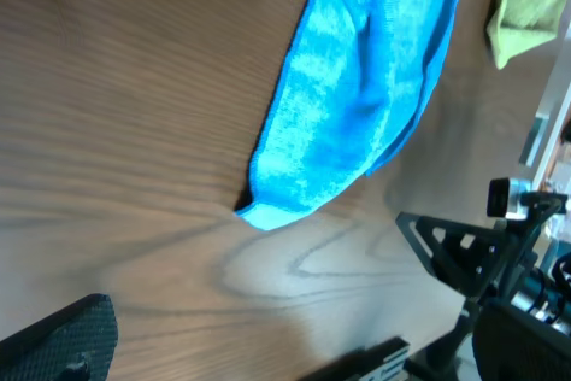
the cloth at 369,47 up/down from approach axis (gripper frame) ... Up 3 centimetres
approach-axis distance from fingertips to the cloth at 369,47 ... 27 centimetres
required lateral move for the cloth at 369,47 ... Right
